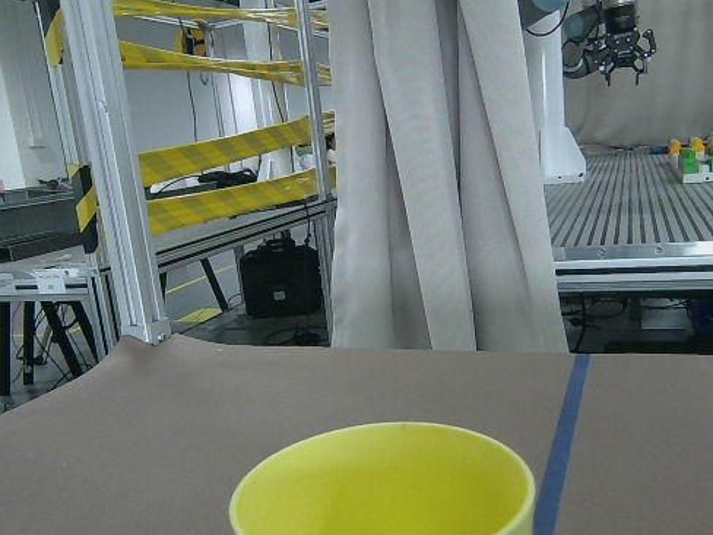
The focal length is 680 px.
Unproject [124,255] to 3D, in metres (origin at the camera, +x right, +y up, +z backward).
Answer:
(-0.210, 0.011, -0.614)

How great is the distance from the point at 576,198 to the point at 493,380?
1.36 metres

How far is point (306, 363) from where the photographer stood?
1.802ft

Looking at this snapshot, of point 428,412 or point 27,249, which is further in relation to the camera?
point 27,249

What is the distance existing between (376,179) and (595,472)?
788 millimetres

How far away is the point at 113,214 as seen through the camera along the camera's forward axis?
23.84 inches

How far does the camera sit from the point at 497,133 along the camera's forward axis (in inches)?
39.43

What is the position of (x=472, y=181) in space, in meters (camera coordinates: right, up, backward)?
(0.177, 0.130, -1.039)

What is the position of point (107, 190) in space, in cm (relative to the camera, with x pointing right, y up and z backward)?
(-22.1, 6.8, -60.2)

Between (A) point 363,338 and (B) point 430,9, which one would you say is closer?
(B) point 430,9

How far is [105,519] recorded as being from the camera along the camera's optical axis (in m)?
0.34

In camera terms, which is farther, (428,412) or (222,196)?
(222,196)

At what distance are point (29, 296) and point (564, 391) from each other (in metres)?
1.42

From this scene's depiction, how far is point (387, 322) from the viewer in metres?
1.13

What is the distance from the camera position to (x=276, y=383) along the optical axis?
1.678 feet

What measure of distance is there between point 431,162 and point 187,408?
2.115 feet

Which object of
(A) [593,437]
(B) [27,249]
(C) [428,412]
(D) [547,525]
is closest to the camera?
(D) [547,525]

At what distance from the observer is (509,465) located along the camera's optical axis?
0.592 feet

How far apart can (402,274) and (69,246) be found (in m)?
1.14

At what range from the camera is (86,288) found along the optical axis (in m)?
1.47

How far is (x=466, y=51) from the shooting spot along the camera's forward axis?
1017 mm

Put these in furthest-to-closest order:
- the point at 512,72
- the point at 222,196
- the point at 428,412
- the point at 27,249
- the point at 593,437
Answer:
the point at 222,196, the point at 27,249, the point at 512,72, the point at 428,412, the point at 593,437

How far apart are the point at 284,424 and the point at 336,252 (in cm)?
71.9
